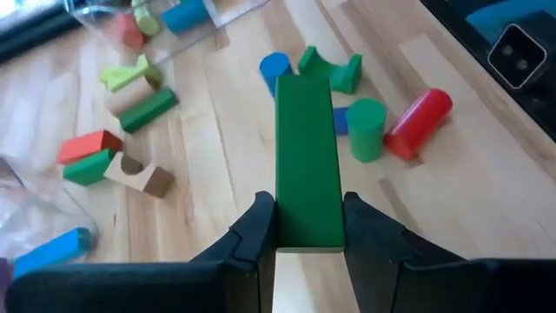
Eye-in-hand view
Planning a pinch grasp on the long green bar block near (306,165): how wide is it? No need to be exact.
2 cm
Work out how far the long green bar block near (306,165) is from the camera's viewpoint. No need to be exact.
11 cm
